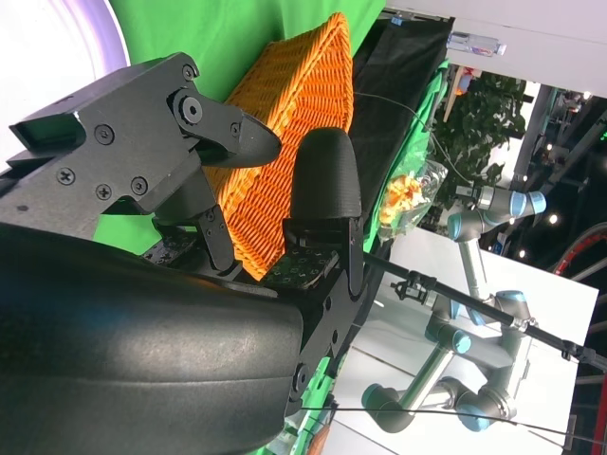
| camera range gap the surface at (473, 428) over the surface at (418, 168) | 0.35 m. |
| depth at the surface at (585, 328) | 1.62 m. |
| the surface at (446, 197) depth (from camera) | 1.22 m. |
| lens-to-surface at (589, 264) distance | 4.39 m. |
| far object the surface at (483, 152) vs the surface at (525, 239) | The surface at (525, 239). |
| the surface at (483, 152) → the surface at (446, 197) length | 3.00 m. |
